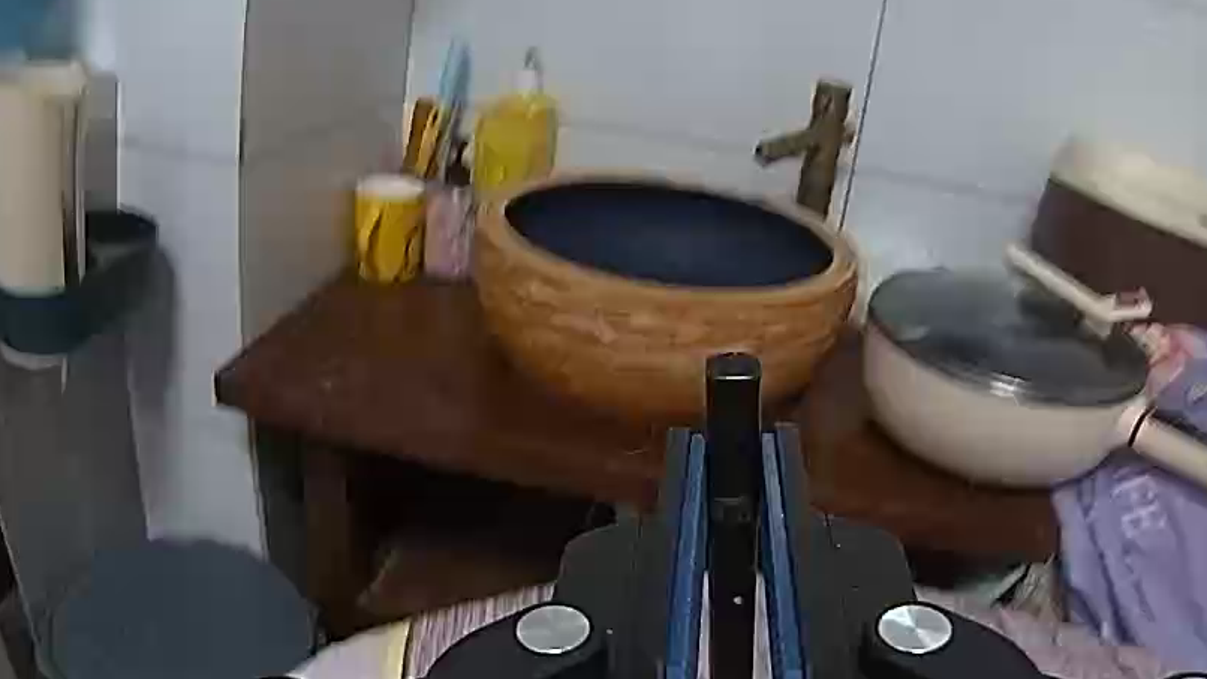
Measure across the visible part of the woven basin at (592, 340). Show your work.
Actual size ~ 33.5 cm
Edges: (476, 264), (835, 336)
Size in pixels = sqrt((835 - 476)**2 + (336 - 264)**2) = 366 px
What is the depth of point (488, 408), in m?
0.801
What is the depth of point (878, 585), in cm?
8.7
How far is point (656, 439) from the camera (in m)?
0.798
